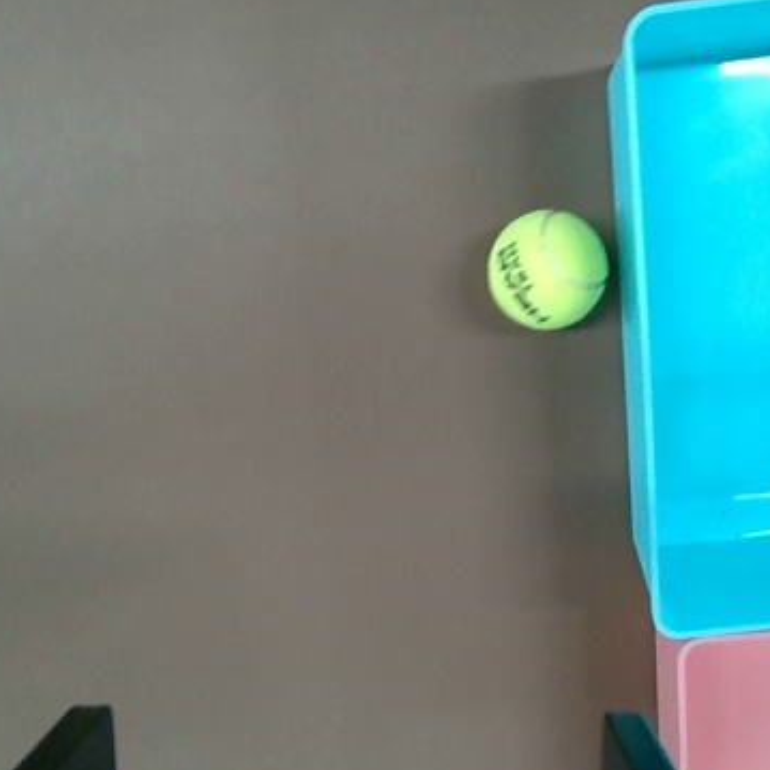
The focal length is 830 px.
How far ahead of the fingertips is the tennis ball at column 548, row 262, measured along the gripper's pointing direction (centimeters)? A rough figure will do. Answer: 29 cm
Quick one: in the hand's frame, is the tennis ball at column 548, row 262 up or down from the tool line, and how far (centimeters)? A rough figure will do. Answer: 11 cm up
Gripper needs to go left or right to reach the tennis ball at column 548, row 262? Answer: Right
